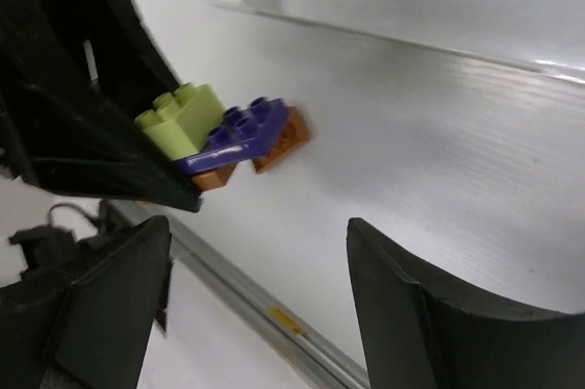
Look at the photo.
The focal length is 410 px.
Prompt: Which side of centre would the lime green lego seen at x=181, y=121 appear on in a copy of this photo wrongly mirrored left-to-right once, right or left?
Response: right

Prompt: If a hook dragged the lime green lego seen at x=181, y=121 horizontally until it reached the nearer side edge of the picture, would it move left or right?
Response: left

